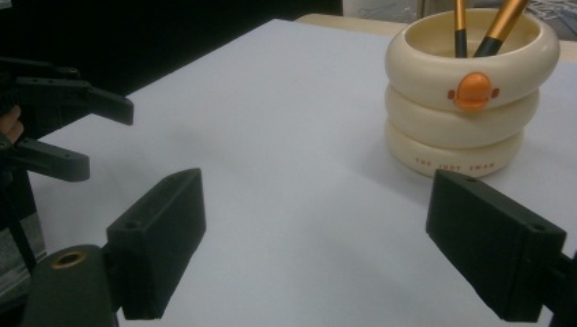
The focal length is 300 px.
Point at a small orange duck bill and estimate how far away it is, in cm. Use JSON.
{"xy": [472, 89], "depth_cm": 17.0}
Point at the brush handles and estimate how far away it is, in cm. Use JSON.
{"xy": [496, 33], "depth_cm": 19.9}
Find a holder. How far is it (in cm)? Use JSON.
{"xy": [462, 102], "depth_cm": 17.6}
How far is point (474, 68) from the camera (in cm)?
17.0
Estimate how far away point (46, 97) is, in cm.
24.0
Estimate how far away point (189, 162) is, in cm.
32.4
